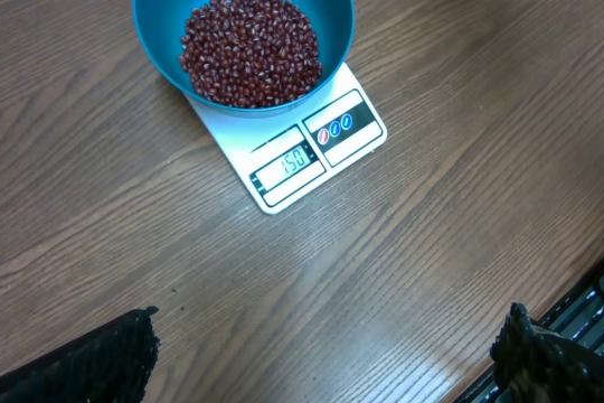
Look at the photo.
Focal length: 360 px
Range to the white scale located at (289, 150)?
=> About 35.6 centimetres.
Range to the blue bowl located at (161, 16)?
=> About 29.7 centimetres.
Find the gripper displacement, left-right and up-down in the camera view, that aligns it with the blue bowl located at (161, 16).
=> Move the gripper 14.1 centimetres left and 7.9 centimetres up.
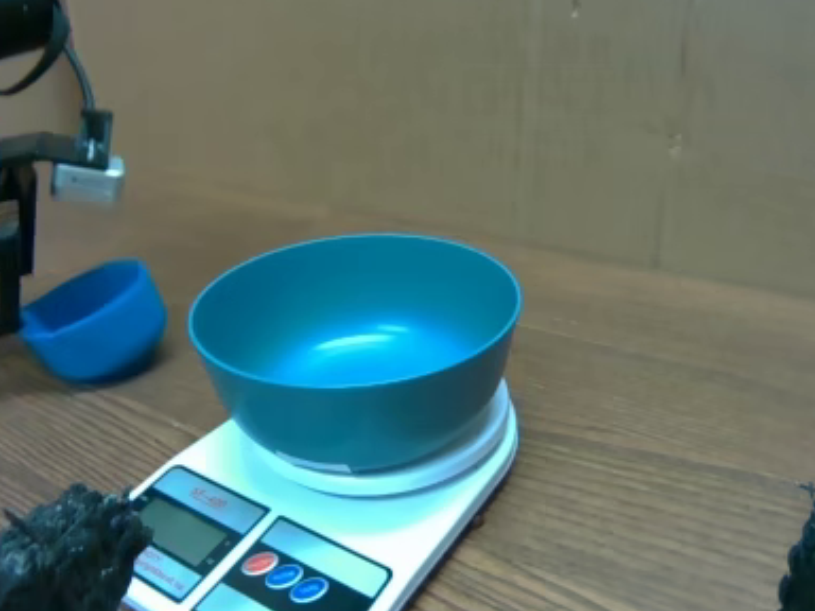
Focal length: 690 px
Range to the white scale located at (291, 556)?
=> About 30.7 centimetres.
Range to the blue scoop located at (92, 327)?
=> About 43.5 centimetres.
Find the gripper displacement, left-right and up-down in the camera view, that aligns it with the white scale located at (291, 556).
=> Move the gripper 8.1 centimetres left and 17.1 centimetres down.
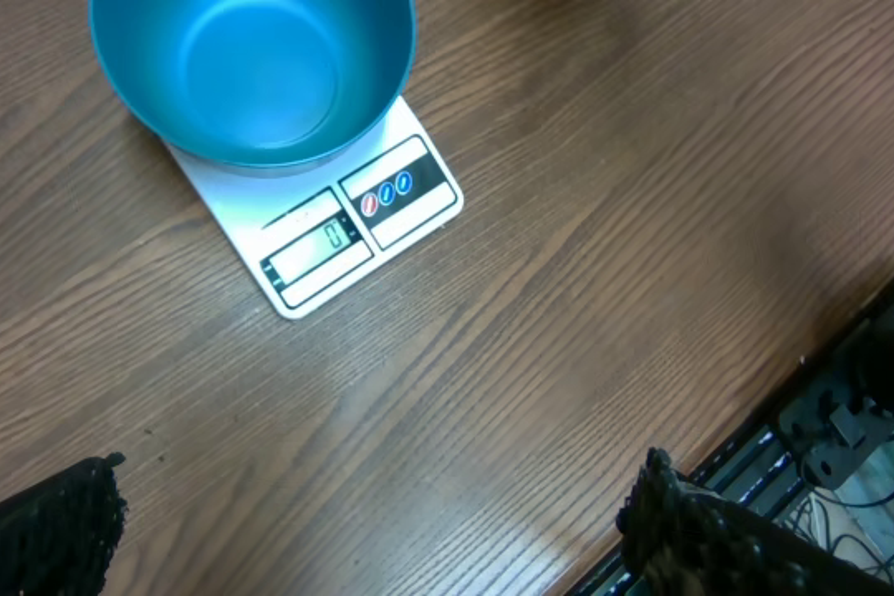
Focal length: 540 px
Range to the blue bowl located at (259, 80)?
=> About 34.5 centimetres.
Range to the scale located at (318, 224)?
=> About 35.6 centimetres.
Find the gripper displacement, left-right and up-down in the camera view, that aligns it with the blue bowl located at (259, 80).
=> Move the gripper 8.1 centimetres left and 4.7 centimetres up.
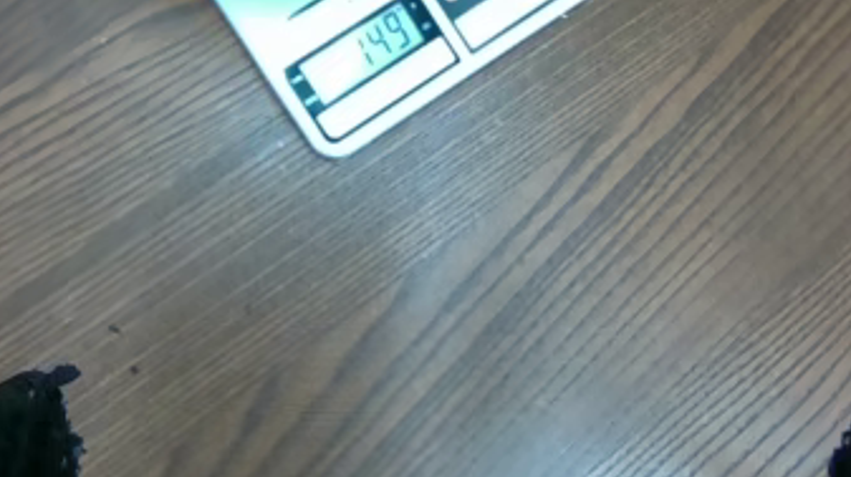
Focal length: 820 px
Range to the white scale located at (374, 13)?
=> About 35.6 centimetres.
